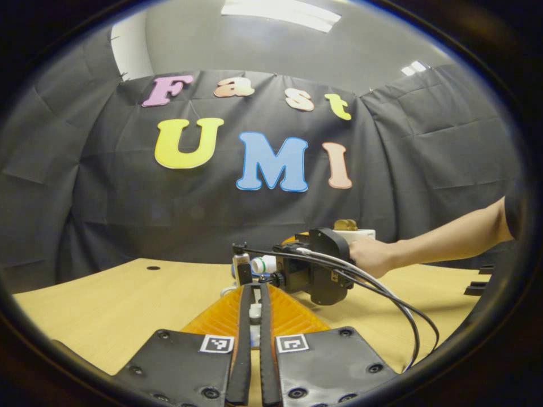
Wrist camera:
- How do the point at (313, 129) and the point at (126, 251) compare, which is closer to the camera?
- the point at (126, 251)
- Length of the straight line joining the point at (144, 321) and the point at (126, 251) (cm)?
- 69.1 cm
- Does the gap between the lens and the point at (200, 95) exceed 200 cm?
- nope
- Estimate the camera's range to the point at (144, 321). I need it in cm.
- 22.6 cm
